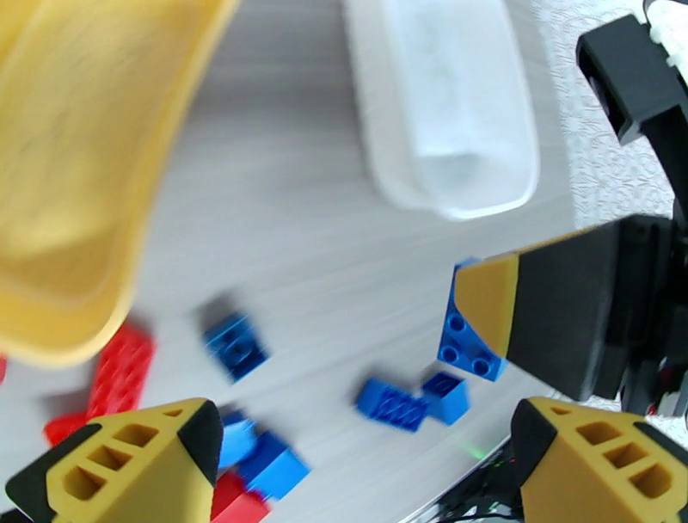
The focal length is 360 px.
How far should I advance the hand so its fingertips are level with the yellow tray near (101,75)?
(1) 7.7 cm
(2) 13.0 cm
(2) 13.0 cm
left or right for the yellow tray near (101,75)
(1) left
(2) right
(1) left
